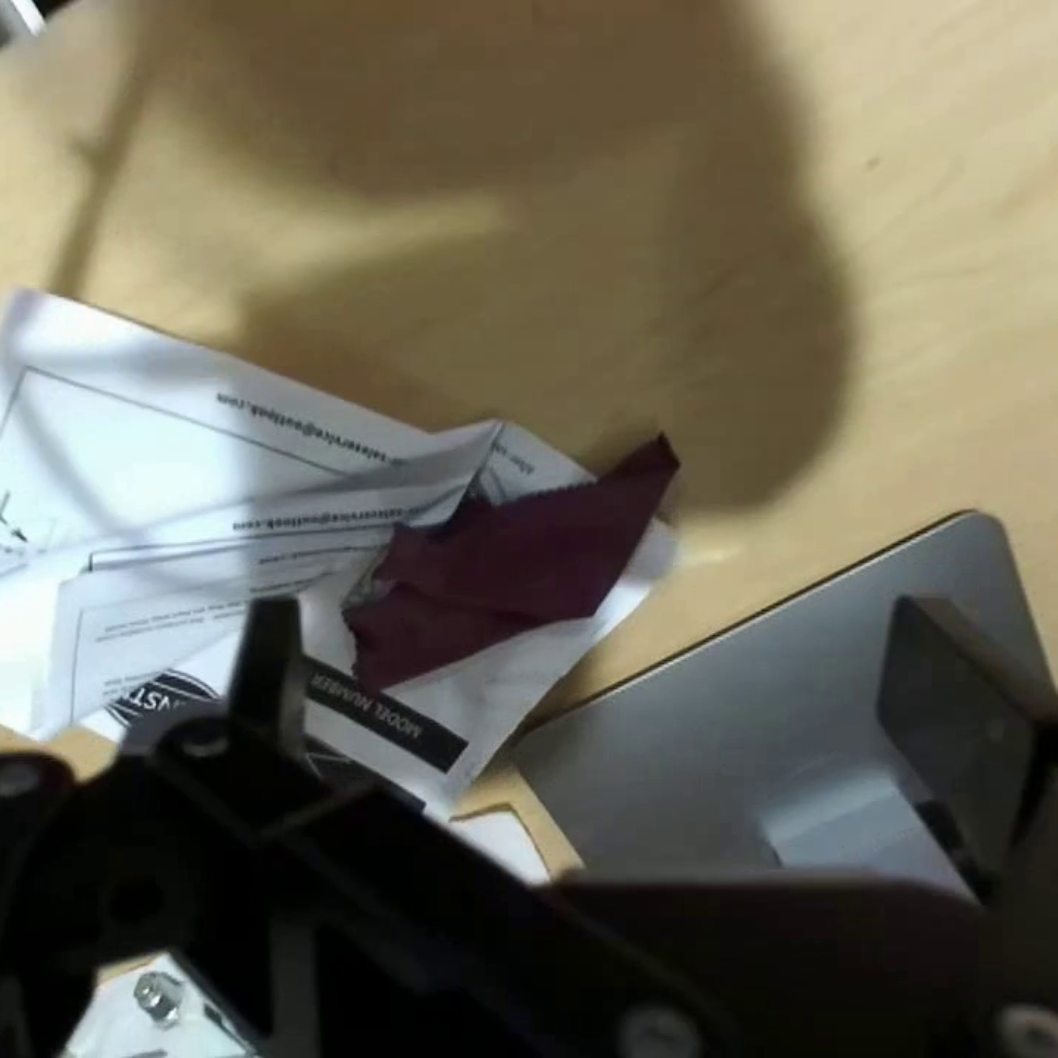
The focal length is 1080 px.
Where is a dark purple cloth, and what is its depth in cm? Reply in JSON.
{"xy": [517, 567], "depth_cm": 44.6}
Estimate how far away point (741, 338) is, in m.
0.417
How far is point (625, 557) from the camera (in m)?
0.448
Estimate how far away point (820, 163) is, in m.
0.387
